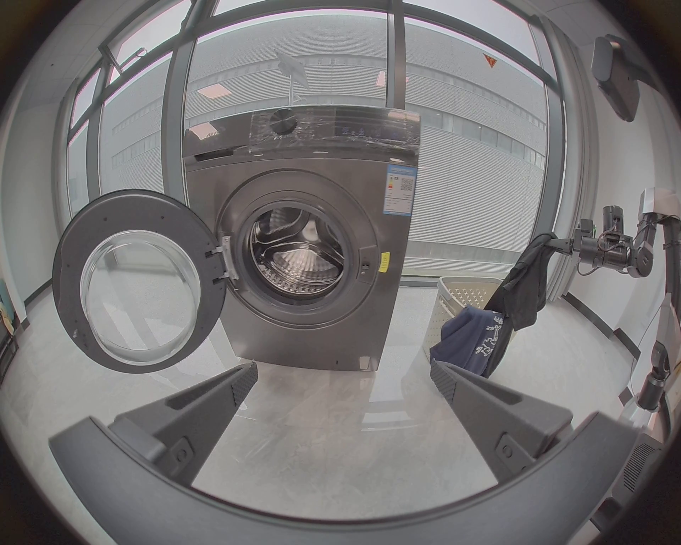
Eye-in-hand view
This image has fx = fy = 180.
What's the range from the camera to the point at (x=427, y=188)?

around 1071 mm

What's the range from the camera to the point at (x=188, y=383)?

around 529 mm

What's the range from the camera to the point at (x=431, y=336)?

around 705 mm

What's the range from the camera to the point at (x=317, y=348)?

around 603 mm

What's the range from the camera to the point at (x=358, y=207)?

around 403 mm

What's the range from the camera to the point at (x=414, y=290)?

around 1252 mm

